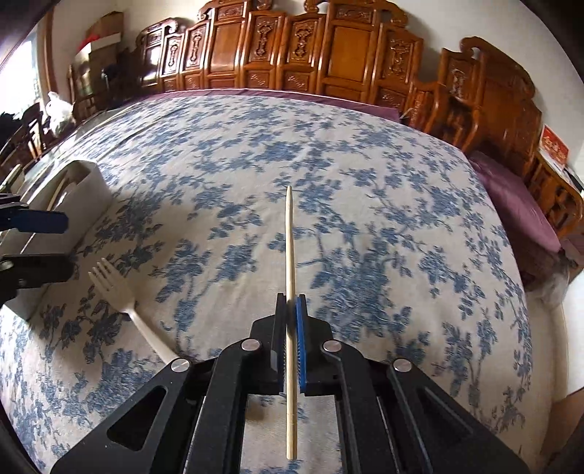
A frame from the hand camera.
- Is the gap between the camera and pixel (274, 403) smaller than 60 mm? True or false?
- false
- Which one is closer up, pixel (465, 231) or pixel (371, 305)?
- pixel (371, 305)
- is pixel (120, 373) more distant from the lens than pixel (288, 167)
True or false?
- false
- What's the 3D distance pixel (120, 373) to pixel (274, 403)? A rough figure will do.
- 109 mm
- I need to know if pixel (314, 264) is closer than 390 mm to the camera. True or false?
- true
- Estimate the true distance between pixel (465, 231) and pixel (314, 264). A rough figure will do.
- 196 mm
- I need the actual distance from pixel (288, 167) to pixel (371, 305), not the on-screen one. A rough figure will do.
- 183 mm
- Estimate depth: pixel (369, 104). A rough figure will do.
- 868 mm
